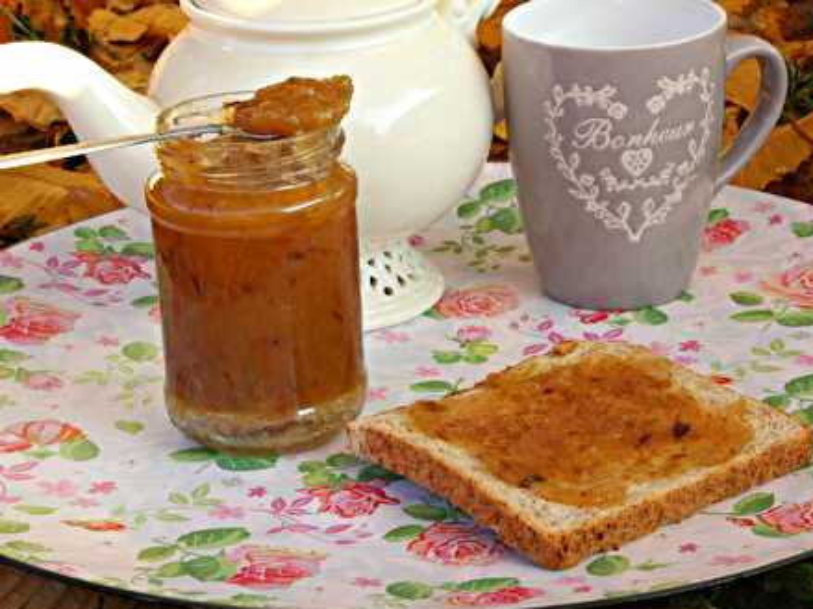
* **the mug handle @ <763, 108> camera depth:** 958 mm
* **the glass jar width, estimated:** 61 mm
* **longest side of the glass jar:** 110 mm
* **depth at the glass jar:** 797 mm
* **longest extent of the jar rim:** 54 mm
